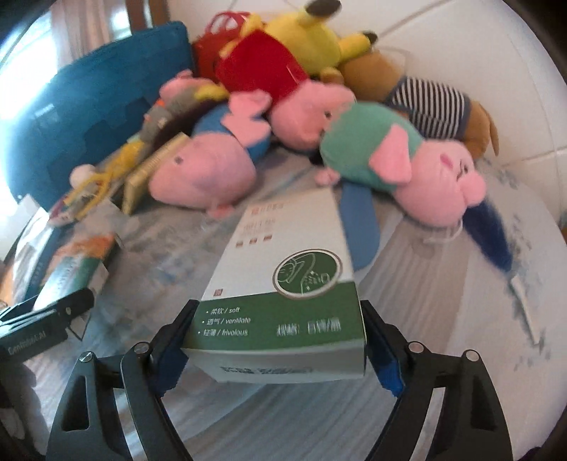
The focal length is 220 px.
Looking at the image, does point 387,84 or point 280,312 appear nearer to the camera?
point 280,312

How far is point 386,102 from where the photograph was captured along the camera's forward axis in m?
0.31

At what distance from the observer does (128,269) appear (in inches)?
7.57

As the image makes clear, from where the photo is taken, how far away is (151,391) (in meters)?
0.05

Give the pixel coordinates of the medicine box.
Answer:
(77, 261)

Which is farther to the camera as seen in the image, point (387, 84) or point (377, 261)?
point (387, 84)

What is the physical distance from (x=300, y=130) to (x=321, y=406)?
0.27 m

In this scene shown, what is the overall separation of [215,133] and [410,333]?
0.26m

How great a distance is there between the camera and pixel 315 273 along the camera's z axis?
0.319 ft

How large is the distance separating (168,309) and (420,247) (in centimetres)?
23.5

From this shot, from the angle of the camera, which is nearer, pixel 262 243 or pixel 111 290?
pixel 262 243

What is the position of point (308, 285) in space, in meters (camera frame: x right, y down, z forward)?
(0.012, 0.018, 0.092)

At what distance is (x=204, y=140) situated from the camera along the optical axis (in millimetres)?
202

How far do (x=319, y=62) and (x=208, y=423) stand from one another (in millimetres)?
455

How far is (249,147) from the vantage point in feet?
0.74

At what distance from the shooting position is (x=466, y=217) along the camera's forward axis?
18.1 centimetres

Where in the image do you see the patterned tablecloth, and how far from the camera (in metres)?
[425,319], 0.137 metres

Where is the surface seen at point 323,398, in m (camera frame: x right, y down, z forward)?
(0.029, 0.102, 0.114)

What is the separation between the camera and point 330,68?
9.70 inches
